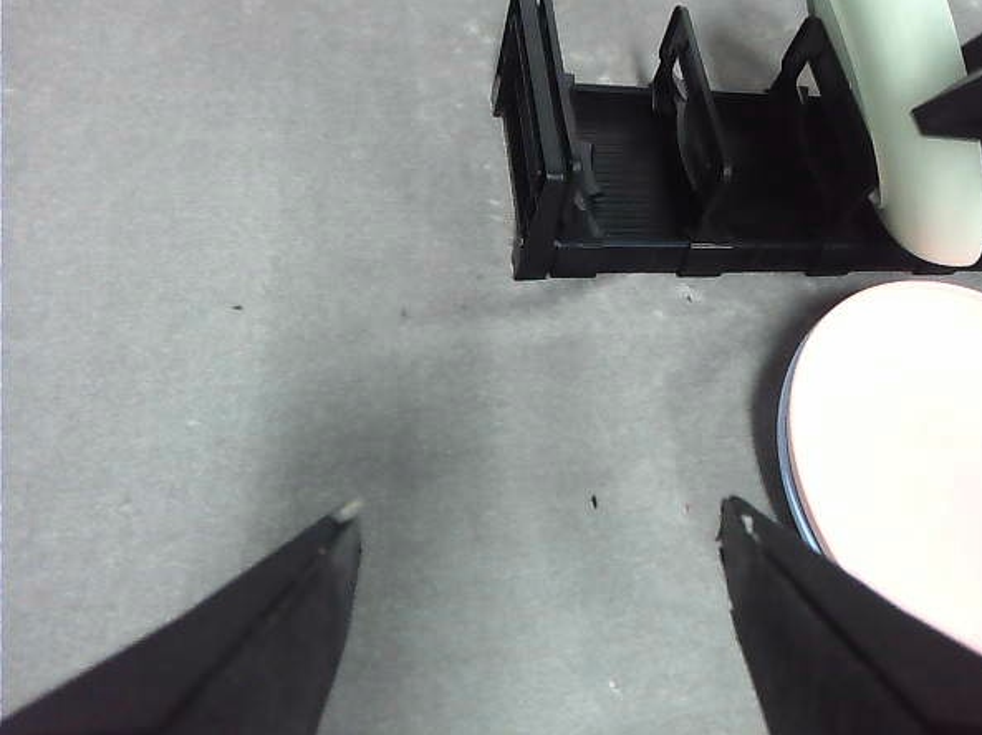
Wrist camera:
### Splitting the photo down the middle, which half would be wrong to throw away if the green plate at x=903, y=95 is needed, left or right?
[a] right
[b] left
a

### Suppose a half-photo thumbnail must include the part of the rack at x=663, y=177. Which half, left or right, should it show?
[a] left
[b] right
b

